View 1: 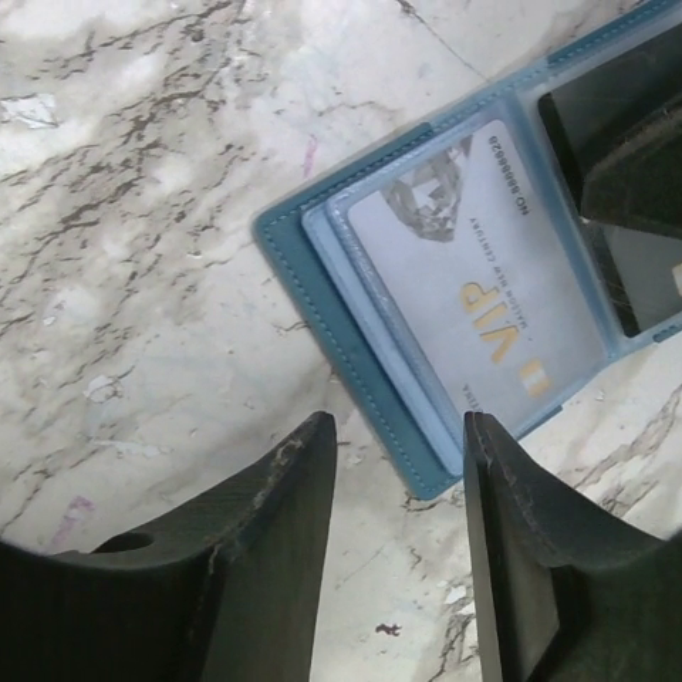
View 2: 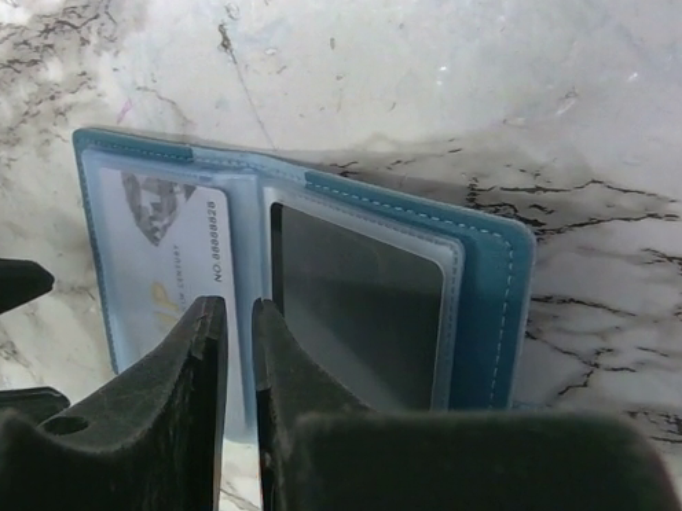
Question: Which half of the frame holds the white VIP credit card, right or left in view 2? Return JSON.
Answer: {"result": "left"}

